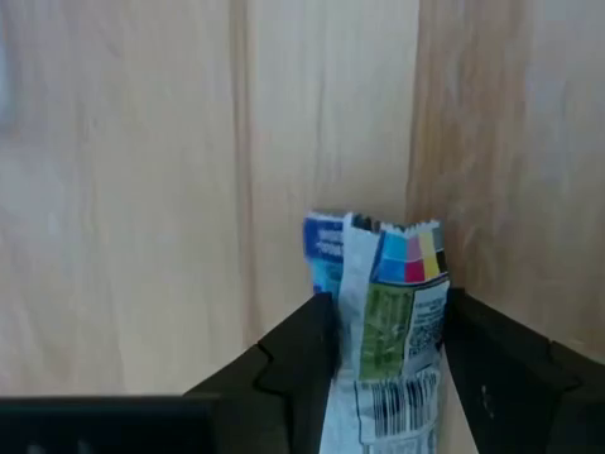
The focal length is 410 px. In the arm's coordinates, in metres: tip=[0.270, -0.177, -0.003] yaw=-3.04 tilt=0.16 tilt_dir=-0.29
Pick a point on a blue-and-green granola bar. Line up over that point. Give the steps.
Blue-and-green granola bar: pixel (379, 297)
Going straight down, the gripper lands at: (384, 303)
Gap right in the image: about -0.001 m
Gap up in the image: about 0.008 m
Image right, in the arm's axes = (cos(yaw), sin(yaw)) = (cos(-3.04), sin(-3.04)) = (-0.995, -0.101)
Image up, in the arm's axes = (-sin(yaw), cos(yaw)) = (0.101, -0.995)
Move = gap right * image right + gap up * image up = -0.001 * (-0.995, -0.101) + 0.008 * (0.101, -0.995) = (0.002, -0.008) m
Goal = tip + move = (0.270, -0.177) + (0.002, -0.008) = (0.272, -0.185) m
Length of the move = sqrt(0.002^2 + (-0.008)^2) = 0.008 m
Lined up before moving (within 0.02 m)? 0.008 < 0.02, so yes
